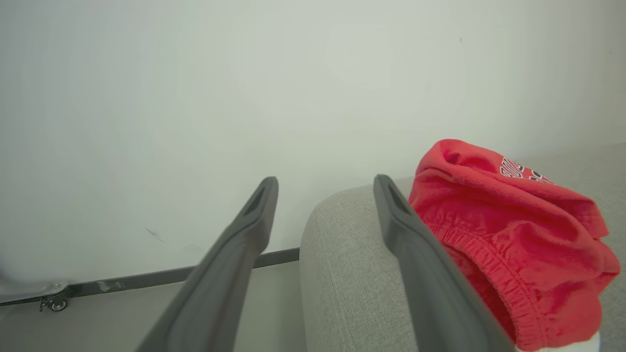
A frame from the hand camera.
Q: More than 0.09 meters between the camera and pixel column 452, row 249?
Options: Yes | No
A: Yes
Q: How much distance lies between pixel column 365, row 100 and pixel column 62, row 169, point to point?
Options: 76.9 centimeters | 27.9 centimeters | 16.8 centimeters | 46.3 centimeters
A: 76.9 centimeters
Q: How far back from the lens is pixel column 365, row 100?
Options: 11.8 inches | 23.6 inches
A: 23.6 inches
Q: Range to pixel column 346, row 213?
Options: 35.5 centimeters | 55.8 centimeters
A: 35.5 centimeters
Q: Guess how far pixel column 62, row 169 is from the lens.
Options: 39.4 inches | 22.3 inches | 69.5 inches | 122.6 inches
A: 22.3 inches
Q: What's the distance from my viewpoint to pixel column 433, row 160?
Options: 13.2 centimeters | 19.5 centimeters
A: 19.5 centimeters
